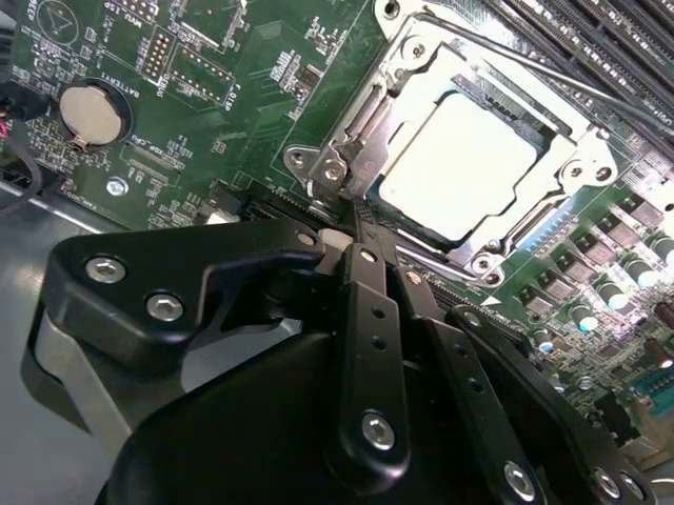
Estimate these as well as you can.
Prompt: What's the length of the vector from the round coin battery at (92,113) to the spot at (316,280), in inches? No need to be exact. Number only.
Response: 4

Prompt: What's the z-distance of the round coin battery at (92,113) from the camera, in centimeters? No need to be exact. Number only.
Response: 14

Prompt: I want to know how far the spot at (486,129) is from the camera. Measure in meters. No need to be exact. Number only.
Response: 0.13

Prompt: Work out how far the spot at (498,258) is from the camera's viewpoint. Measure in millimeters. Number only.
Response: 163

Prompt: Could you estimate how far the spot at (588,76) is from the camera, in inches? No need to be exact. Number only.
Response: 5

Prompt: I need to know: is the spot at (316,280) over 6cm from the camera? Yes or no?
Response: Yes.

